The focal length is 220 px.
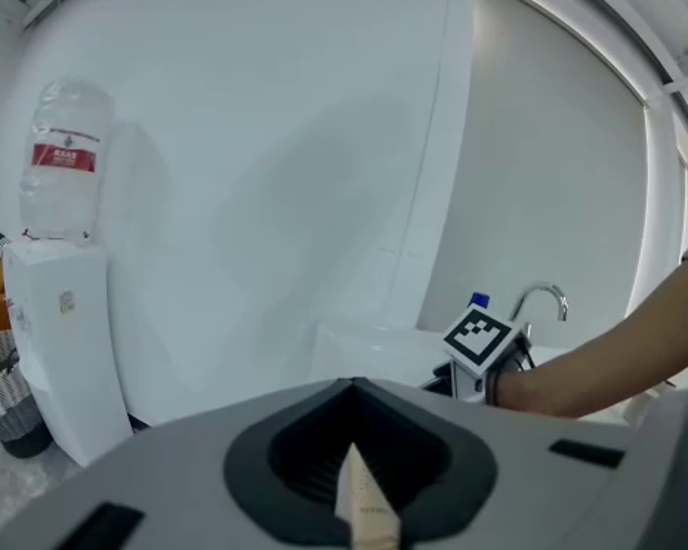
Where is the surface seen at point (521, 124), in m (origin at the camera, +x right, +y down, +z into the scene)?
(0.665, -0.566, 0.602)

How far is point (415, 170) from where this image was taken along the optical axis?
50.2 centimetres

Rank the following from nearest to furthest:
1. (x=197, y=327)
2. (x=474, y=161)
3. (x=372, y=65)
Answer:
(x=372, y=65) < (x=197, y=327) < (x=474, y=161)

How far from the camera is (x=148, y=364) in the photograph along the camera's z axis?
59.3cm

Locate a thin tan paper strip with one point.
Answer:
(364,518)

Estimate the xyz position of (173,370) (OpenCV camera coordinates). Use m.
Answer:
(-0.557, 0.314, 0.596)

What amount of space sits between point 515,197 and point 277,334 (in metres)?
0.90

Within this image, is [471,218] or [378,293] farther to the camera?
[471,218]

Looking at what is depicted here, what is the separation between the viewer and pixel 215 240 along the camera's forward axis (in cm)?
53.0

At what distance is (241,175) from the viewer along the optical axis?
19.84 inches

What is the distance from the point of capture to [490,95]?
587 millimetres

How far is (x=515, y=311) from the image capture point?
503 mm

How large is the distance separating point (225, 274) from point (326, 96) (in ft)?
1.72

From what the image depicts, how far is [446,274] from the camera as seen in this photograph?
0.69 m

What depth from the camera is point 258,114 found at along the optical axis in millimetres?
477

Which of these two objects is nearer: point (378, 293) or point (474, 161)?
point (378, 293)

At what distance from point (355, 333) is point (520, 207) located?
0.72 m

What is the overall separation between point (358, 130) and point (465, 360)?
0.53m
